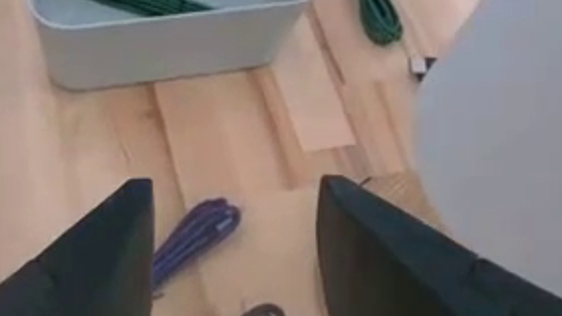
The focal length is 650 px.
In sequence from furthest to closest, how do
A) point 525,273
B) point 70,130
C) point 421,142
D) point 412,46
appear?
point 412,46, point 70,130, point 421,142, point 525,273

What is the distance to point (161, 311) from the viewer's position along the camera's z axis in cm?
39.4

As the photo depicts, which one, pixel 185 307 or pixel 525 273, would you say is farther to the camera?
pixel 185 307

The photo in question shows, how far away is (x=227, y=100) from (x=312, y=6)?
0.409 feet

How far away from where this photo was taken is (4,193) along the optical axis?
0.402 m

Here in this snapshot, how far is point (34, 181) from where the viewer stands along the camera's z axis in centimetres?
41.1

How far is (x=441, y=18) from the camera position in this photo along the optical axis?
56.7 centimetres

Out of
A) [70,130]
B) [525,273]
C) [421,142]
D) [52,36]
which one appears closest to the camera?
[525,273]

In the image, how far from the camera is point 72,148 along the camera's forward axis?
42.9cm

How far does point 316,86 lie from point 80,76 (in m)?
0.180

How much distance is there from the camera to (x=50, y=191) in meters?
0.410

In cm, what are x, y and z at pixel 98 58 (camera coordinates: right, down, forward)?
(-12.3, -6.7, 41.7)

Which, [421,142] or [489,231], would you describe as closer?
[489,231]

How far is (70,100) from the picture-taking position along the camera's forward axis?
1.459 feet

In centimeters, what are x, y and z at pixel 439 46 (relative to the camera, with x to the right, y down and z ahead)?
(12.9, -9.3, 55.1)

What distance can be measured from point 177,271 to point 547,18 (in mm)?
268

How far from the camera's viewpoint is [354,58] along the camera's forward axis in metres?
0.524

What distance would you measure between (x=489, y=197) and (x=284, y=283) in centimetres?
20.3

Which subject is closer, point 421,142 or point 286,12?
point 421,142

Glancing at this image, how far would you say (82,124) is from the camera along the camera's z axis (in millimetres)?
439

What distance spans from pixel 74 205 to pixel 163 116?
0.092m

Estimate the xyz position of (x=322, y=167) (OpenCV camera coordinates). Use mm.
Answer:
(28, 6, 469)

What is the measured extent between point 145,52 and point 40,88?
0.280ft
